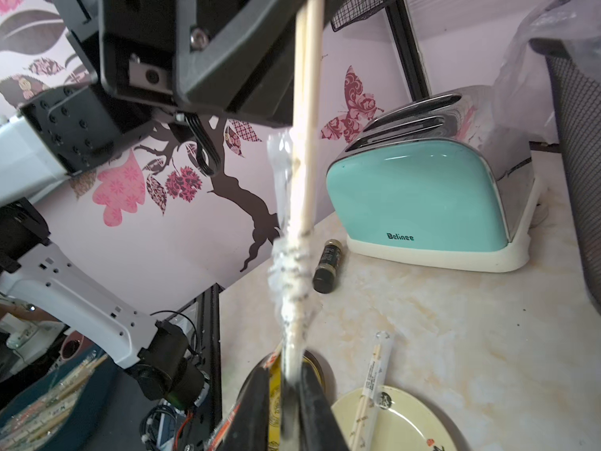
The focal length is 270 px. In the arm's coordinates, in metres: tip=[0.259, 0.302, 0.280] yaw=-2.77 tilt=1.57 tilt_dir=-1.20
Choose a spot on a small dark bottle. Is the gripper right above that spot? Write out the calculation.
Small dark bottle: at (326, 266)
Where the gripper would land: below the picture
Gap right in the picture ≈ -0.021 m
Gap up in the picture ≈ 0.365 m
Picture right, in the arm's axes = (cos(yaw), sin(yaw)) = (cos(-2.77), sin(-2.77)) = (-0.932, -0.363)
Picture up, in the arm's axes = (-sin(yaw), cos(yaw)) = (0.363, -0.932)
Move = gap right × picture right + gap up × picture up = -0.021 × (-0.932, -0.363) + 0.365 × (0.363, -0.932) = (0.152, -0.333) m
Target = tip + move = (0.259, 0.302) + (0.152, -0.333) = (0.411, -0.031) m
Length of the move = √(0.152² + (-0.333)²) = 0.366 m
Lined up (within 0.02 m)? 0.366 ≥ 0.02, so no
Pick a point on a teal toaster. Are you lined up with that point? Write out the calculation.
Teal toaster: at (425, 197)
Where the gripper would land: below the picture
Gap right in the picture ≈ 0.150 m
Gap up in the picture ≈ 0.273 m
Picture right, in the arm's axes = (cos(yaw), sin(yaw)) = (cos(-2.77), sin(-2.77)) = (-0.932, -0.363)
Picture up, in the arm's axes = (-sin(yaw), cos(yaw)) = (0.363, -0.932)
Move = gap right × picture right + gap up × picture up = 0.150 × (-0.932, -0.363) + 0.273 × (0.363, -0.932) = (-0.041, -0.309) m
Target = tip + move = (0.259, 0.302) + (-0.041, -0.309) = (0.218, -0.007) m
Length of the move = √((-0.041)² + (-0.309)²) = 0.312 m
Lined up (within 0.02 m)? 0.312 ≥ 0.02, so no
